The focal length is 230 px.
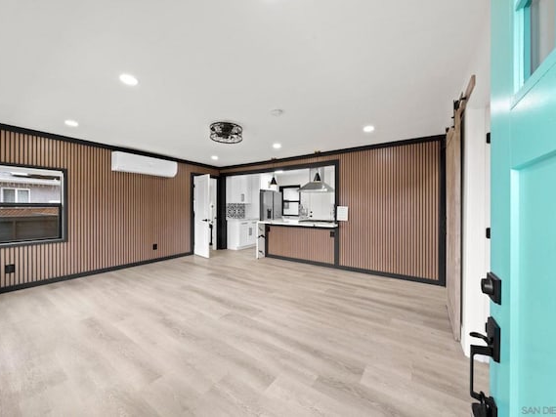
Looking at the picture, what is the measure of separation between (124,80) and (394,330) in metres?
3.66

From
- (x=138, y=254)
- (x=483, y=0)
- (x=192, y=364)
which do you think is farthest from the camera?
(x=138, y=254)

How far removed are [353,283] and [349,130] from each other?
8.17 ft

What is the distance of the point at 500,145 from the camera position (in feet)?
2.01

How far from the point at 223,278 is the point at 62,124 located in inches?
132

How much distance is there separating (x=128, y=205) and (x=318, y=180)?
4121 millimetres

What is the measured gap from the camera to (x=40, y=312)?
9.30 ft

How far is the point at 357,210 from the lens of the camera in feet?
14.9

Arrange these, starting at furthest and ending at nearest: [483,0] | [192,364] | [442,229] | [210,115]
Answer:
[442,229]
[210,115]
[192,364]
[483,0]

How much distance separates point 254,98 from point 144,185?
12.2 feet

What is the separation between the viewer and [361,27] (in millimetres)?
1562

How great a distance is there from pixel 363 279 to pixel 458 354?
6.71 ft

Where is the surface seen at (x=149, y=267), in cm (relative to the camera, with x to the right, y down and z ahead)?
(-269, 123, 487)

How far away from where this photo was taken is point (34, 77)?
2187mm

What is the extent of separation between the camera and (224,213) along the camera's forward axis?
6.86 meters

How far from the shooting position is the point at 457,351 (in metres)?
2.05

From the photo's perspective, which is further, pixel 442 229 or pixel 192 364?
pixel 442 229

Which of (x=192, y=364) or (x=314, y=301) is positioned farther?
(x=314, y=301)

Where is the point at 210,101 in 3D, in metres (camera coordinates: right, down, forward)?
(-0.75, -1.21, 2.60)

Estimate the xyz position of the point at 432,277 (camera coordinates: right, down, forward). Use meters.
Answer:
(2.58, 1.15, 3.77)

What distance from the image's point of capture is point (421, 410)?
1.47 m

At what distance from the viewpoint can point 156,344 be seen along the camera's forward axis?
2.18m
